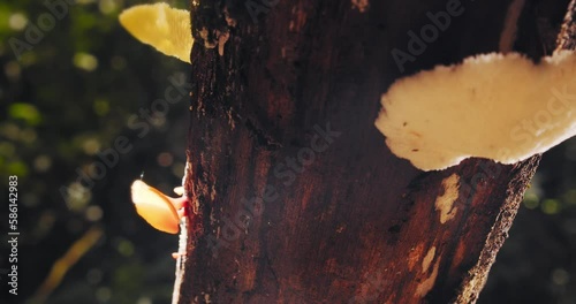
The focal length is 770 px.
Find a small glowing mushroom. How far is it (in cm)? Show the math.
Position in the image: (158, 207)
Edge pixels: (131, 187), (179, 222)
Apparent span = √((179 - 131)² + (222 - 187)²) = 59 px
Physical span ≈ 2.3 cm
Distance from the camera = focal length · physical span / apparent span = 770 · 2.3 / 59 = 30.0 cm
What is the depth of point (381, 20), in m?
0.222
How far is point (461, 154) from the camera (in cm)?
24.1
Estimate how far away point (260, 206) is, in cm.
26.0
